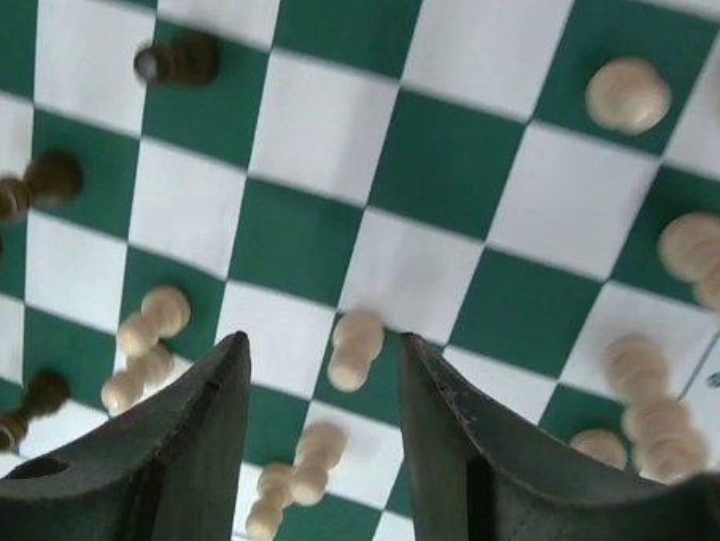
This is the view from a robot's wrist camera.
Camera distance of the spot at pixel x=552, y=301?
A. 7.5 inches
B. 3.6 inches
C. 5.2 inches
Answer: A
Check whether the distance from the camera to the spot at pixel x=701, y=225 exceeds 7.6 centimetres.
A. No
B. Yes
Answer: B
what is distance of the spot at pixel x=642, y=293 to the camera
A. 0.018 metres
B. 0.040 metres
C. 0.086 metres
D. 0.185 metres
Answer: D
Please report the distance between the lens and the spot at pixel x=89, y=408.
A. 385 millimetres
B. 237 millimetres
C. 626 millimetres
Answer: B
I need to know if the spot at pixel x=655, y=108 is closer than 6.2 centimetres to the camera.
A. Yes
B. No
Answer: B
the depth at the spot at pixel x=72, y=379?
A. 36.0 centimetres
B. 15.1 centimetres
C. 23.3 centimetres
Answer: C
